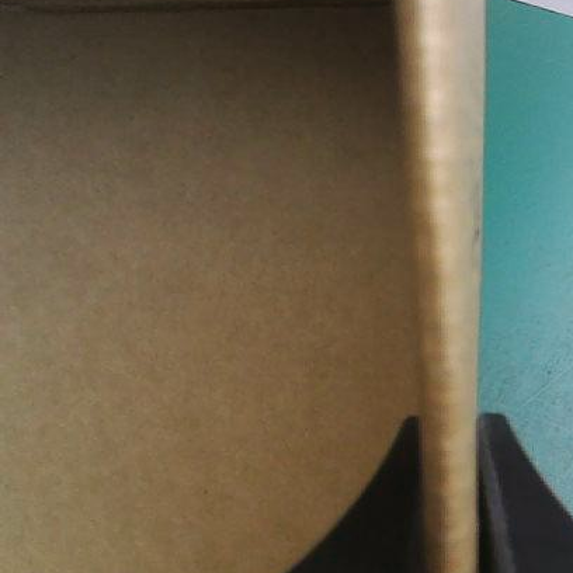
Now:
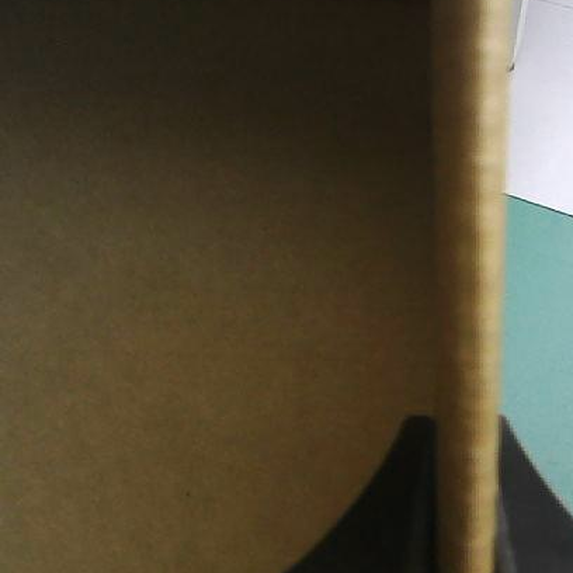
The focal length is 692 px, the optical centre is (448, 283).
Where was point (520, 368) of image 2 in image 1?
out of view
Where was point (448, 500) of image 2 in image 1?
on the gripper
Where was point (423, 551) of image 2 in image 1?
on the gripper
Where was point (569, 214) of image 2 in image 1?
out of view
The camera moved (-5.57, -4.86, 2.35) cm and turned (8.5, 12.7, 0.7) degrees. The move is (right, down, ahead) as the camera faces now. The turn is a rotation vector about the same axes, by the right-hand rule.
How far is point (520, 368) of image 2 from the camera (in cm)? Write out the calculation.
In image 1: out of view, so can't triangulate
Depth ≈ 51.4 cm
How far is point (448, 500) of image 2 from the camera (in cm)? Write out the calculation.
In image 1: it moves with the camera, so can't triangulate
Depth ≈ 8.3 cm
